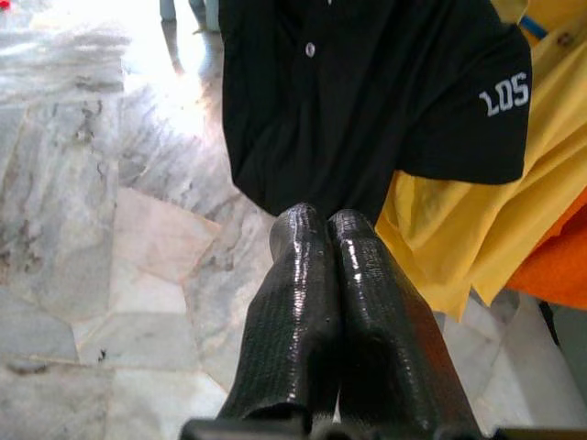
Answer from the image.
Question: How far does point (12,209) lie from the point of view of this shot?
Answer: 98.3 cm from the camera.

Question: distance from camera to point (482,32)?
Answer: Somewhere near 30.1 cm.

Question: What's the distance from my viewpoint to point (496,246)?
Answer: Estimated at 53.0 cm.

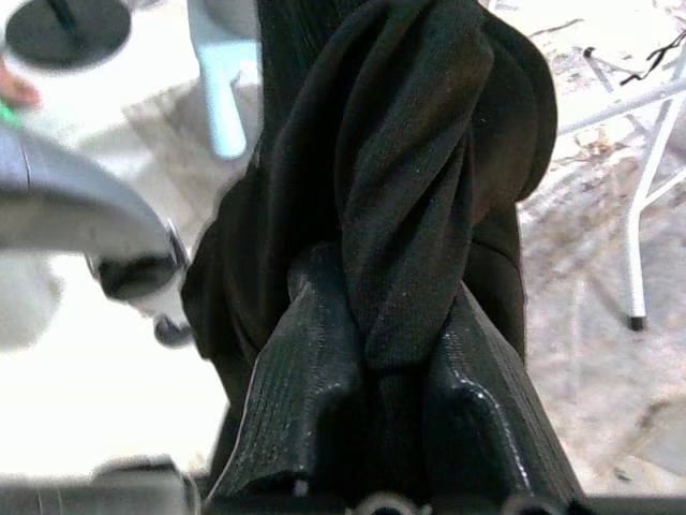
Question: How far does point (181,94) lie from the point of view of this shot?
Answer: 105.7 cm from the camera.

Question: distance from camera to point (424,305)?
Answer: Somewhere near 6.3 cm.

Question: What's the distance from my viewpoint to point (400,383)?
Answer: Estimated at 6.3 cm.

